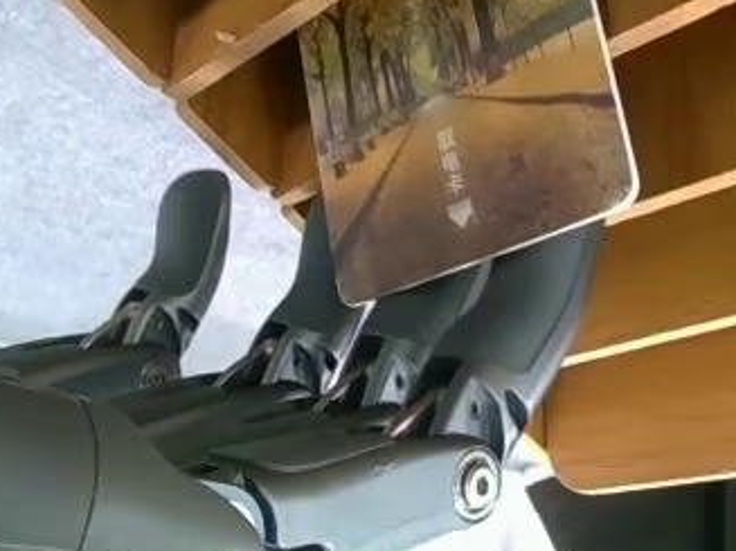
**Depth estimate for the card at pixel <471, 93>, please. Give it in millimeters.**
126mm.

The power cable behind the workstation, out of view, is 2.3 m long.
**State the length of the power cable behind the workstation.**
The power cable is 2.3 m long.

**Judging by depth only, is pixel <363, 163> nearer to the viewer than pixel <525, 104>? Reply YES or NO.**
NO

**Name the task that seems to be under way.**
Handling a card at a wooden rack

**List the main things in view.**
Robotic hand, printed card, wooden rack, pale speckled surface

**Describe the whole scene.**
A dark grey robotic hand reaches in from the lower left, with its fingers by a rounded-corner card printed with a tree-lined path. Behind the card is a wooden rack with several slots, and a pale speckled surface shows at the upper left.

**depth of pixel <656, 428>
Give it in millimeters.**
170mm.

